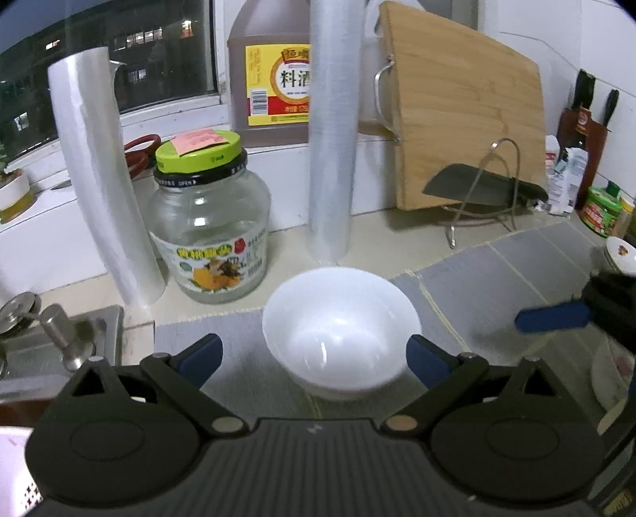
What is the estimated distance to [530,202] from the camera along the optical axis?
0.47m

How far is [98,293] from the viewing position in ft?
0.92

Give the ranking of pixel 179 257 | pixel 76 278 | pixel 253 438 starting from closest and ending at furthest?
1. pixel 253 438
2. pixel 179 257
3. pixel 76 278

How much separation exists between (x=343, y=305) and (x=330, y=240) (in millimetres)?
95

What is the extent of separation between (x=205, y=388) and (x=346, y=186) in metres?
0.22

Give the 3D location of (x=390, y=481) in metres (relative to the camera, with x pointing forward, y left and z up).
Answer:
(0.039, -0.013, -0.036)

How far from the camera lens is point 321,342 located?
0.787 feet

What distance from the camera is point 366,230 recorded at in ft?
1.27

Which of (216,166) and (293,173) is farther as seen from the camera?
(293,173)

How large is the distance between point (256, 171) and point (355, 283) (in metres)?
0.18

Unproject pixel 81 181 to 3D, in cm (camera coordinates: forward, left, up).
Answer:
(17.8, 19.1, 6.9)

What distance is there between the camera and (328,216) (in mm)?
296

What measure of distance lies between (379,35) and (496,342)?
0.36 meters

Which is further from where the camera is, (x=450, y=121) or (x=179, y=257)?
(x=450, y=121)

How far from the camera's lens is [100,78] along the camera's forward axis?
14.7 cm

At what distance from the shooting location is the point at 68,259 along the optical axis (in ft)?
0.90

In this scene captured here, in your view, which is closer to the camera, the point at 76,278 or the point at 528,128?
the point at 76,278

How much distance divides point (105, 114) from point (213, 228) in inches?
5.41

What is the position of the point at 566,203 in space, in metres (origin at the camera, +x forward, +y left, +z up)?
(0.435, -0.517, 0.129)

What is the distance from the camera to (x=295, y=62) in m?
0.26

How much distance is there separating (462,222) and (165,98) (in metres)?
0.47

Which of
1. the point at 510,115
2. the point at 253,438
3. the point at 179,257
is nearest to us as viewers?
the point at 253,438

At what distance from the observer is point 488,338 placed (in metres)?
0.24
